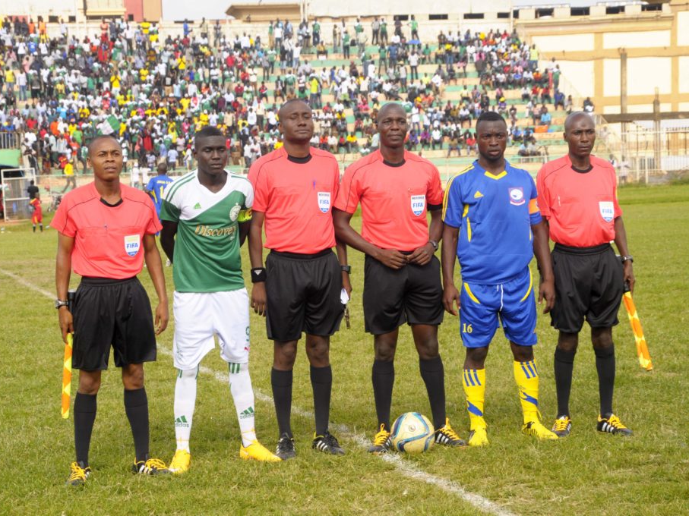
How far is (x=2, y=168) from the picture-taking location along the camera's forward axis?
116 feet

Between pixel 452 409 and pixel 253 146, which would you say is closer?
pixel 452 409

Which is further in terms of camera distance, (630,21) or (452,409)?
(630,21)

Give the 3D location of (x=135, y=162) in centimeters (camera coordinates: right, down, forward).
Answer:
(-895, -412, 3910)

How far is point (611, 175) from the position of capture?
718 cm

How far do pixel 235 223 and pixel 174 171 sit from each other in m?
30.5

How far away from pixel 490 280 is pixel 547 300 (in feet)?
1.72

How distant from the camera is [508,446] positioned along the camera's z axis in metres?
6.49

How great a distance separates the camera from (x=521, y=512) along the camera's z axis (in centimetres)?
521

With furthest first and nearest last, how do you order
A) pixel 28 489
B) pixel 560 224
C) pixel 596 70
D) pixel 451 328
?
pixel 596 70, pixel 451 328, pixel 560 224, pixel 28 489

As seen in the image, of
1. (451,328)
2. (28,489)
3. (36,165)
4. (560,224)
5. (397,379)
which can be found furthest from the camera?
(36,165)

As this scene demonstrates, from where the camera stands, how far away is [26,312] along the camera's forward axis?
44.4 ft

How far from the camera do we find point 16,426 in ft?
24.3

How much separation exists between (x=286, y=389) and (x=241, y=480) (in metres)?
0.96

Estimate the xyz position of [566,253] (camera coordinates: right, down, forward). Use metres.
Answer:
(1.70, -0.04, 7.04)

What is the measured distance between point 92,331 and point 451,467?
2.56 metres

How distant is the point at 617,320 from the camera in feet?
22.9

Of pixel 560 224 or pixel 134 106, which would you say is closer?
pixel 560 224

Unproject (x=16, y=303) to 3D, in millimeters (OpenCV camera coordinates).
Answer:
(-5209, 717, 14452)

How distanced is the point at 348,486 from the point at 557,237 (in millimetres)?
2625

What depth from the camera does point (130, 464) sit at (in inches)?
250

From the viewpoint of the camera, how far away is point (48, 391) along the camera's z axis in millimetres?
8649

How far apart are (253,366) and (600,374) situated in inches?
154
